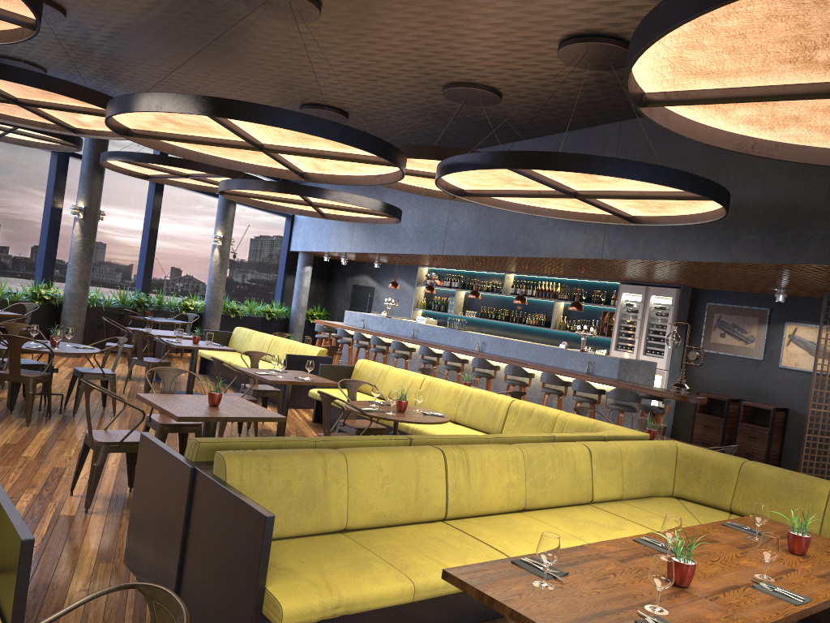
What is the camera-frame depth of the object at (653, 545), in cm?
361.9
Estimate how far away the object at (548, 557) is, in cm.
287.1
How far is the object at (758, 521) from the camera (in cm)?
402.1
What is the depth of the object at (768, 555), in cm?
335.6
